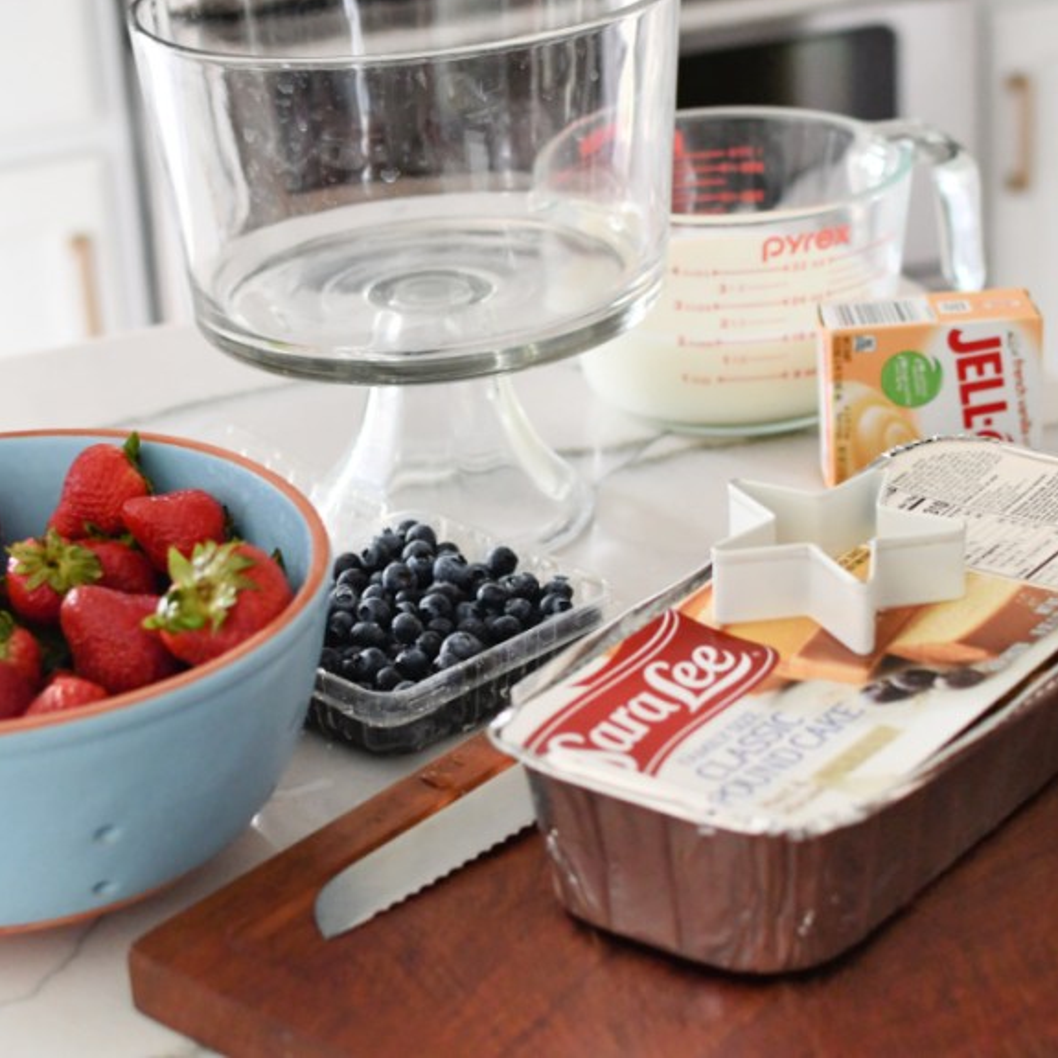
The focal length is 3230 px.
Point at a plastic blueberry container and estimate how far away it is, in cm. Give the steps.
Position in the image: (462, 679)
Edge pixels: (341, 740), (597, 578)
Span in the image = sqrt((597 - 341)^2 + (740 - 578)^2) = 303 px
Real span ≈ 9.9 cm
Depth = focal length * real span / span in the image = 3230 * 9.9 / 303 = 105.5 cm
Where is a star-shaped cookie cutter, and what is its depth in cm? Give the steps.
Position in the image: (810, 551)
Edge pixels: (713, 554), (965, 560)
Span in the image = sqrt((965 - 713)^2 + (560 - 554)^2) = 252 px
Real span ≈ 7.6 cm
Depth = focal length * real span / span in the image = 3230 * 7.6 / 252 = 97.4 cm
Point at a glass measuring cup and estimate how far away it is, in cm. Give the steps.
Position in the image: (779, 258)
Edge pixels: (624, 409), (917, 122)
Span in the image = sqrt((917 - 624)^2 + (409 - 122)^2) = 410 px
Real span ≈ 16.0 cm
Depth = focal length * real span / span in the image = 3230 * 16.0 / 410 = 126.0 cm
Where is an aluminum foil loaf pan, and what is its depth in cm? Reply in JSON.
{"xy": [839, 738], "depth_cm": 91.9}
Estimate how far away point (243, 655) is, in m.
0.937
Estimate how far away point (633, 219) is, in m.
1.198
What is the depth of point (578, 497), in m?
1.207
